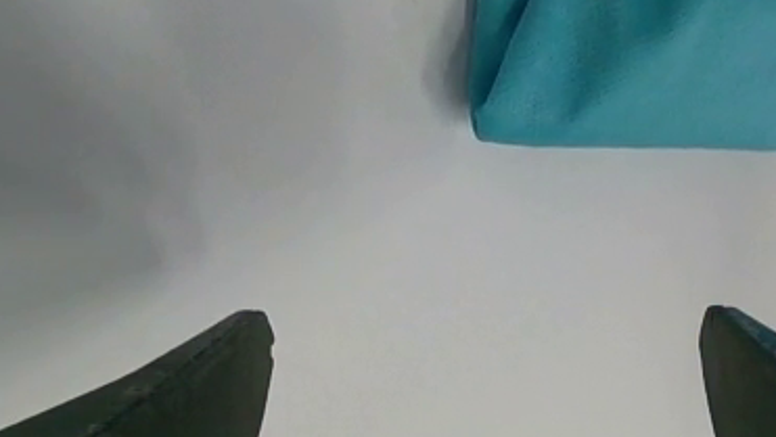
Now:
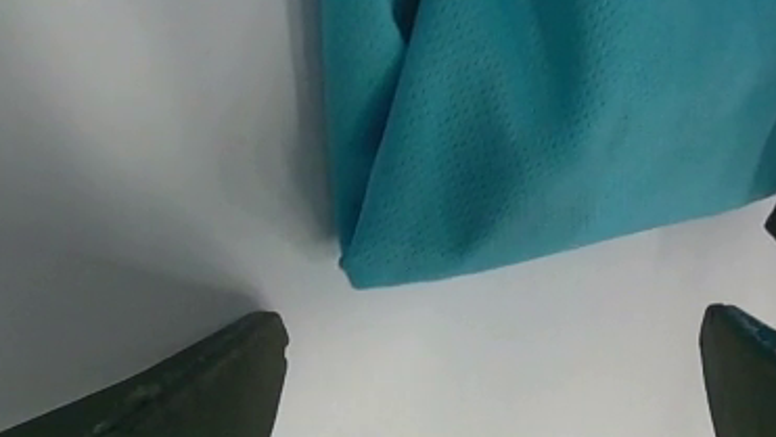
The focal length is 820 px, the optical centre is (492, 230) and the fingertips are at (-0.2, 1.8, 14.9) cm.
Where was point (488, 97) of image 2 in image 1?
out of view
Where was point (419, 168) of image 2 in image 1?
[546, 44]
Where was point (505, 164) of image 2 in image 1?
[613, 48]
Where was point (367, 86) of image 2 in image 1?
out of view
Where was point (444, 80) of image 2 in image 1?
out of view
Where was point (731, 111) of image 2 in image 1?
out of view
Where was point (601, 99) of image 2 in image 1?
[696, 2]
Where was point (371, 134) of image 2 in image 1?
[512, 15]
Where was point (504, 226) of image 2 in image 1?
[606, 102]
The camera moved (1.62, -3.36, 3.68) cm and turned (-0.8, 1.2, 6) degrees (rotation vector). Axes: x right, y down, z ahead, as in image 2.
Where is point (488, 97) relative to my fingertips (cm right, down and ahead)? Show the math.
Same point in image 1: out of view, so can't triangulate
Estimated depth ≈ 14.2 cm
Right of the camera = (x - centre x) × depth / focal length = (488 - 492) × 14.2 / 820 = -0.1 cm
Down from the camera = (y - centre y) × depth / focal length = (97 - 230) × 14.2 / 820 = -2.3 cm
From the fingertips = (right, down, depth) - fingertips = (-0.1, -2.3, 14.2) - (-0.2, 1.8, 14.9) = (0.1, -4.1, -0.7) cm
Between the fingers? no
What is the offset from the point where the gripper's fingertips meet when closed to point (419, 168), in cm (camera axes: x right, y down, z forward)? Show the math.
Same point in image 1: (546, 44)
Lens distortion: small
Corrected for the turn = (546, 44) rotated by (0.8, -1.2, -6) degrees = (509, 28)
Disparity in y = 28 - 168 = -140 px
Pixels from centre = 28 - 230 = -202 px
Depth = (focal length × move down - pixels from centre × move ahead) / disparity = (820 × (-3.36) - (-202) × 3.68) / (-140) = (-2755.2 - (-743.36)) / (-140) = -2011.84 / (-140) = 14.4 cm
Right of the camera = (x - centre x) × depth / focal length = (419 - 492) × 14.4 / 820 = -1.3 cm
Down from the camera = (y - centre y) × depth / focal length = (168 - 230) × 14.4 / 820 = -1.1 cm
From the fingertips = (right, down, depth) - fingertips = (-1.3, -1.1, 14.4) - (-0.2, 1.8, 14.9) = (-1.1, -2.9, -0.5) cm
Between the fingers? no
